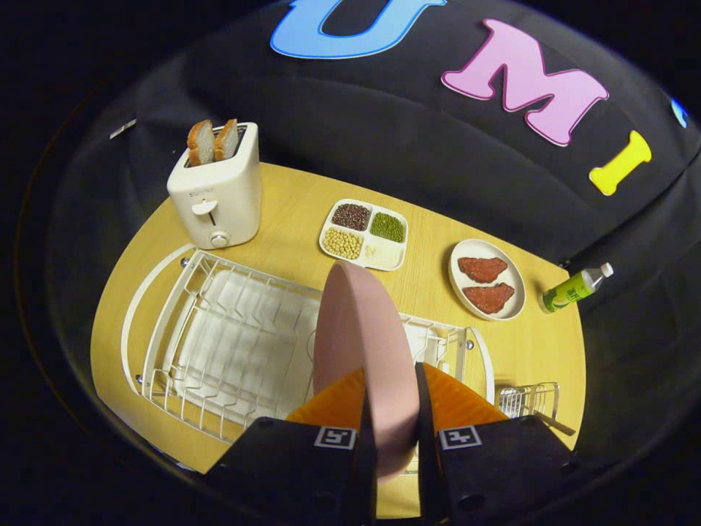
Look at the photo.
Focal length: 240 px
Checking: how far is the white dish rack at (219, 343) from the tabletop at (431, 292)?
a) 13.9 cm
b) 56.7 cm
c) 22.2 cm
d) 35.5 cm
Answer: d
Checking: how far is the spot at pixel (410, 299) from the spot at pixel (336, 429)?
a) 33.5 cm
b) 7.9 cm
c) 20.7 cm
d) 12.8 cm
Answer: a
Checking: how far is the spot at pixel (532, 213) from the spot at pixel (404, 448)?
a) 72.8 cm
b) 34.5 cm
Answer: a
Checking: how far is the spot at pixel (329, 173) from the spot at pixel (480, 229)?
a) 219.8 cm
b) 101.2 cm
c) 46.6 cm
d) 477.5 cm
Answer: c
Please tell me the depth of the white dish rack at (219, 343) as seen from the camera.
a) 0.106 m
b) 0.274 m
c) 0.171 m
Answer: b
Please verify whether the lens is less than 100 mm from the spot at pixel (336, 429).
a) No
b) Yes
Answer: b
